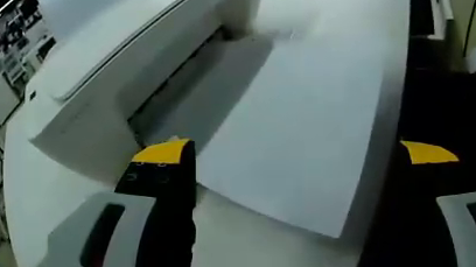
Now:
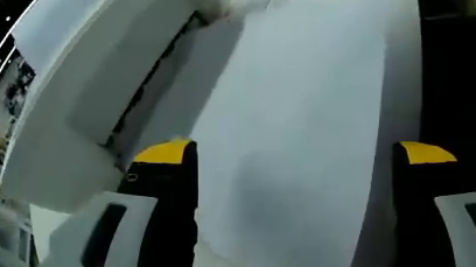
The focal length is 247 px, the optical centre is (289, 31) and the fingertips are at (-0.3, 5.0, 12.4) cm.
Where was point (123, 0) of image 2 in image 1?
[173, 14]
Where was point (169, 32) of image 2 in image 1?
[199, 40]
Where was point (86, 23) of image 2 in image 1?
[140, 29]
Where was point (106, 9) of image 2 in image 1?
[159, 21]
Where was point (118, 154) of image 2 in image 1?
[136, 131]
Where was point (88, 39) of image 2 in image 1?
[139, 41]
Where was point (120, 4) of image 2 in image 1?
[171, 17]
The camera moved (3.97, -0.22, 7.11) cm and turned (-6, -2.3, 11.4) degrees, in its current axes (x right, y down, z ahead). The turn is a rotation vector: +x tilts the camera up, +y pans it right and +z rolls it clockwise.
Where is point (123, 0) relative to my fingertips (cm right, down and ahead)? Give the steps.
In image 1: (173, 14)
Lens distortion: too large to triangulate
Estimated depth ≈ 18.6 cm
Right of the camera ≈ -15.2 cm
Down from the camera ≈ -2.8 cm
Offset = (right, down, depth) - fingertips = (-15.2, -2.8, 18.6) - (-0.3, 5.0, 12.4) = (-14.9, -7.8, 6.2) cm
Between the fingers? no
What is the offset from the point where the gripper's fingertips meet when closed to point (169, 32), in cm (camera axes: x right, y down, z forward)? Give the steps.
In image 1: (199, 40)
Lens distortion: too large to triangulate
Estimated depth ≈ 31.9 cm
Right of the camera ≈ -16.9 cm
Down from the camera ≈ 0.1 cm
Offset = (right, down, depth) - fingertips = (-16.9, 0.1, 31.9) - (-0.3, 5.0, 12.4) = (-16.6, -4.9, 19.5) cm
Between the fingers? no
